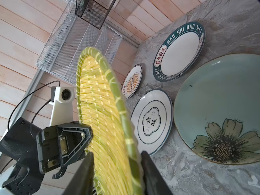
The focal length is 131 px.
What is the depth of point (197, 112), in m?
0.296
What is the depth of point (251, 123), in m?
0.207
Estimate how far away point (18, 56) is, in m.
0.646
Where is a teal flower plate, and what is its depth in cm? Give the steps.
Position in the image: (232, 101)
Edges: (223, 56), (242, 164)
Span in pixels = sqrt((242 - 223)^2 + (164 - 56)^2) = 110 px
Actual span ≈ 18.9 cm
Distance from the camera = focal length * actual span / span in pixels = 131 * 18.9 / 110 = 22.5 cm
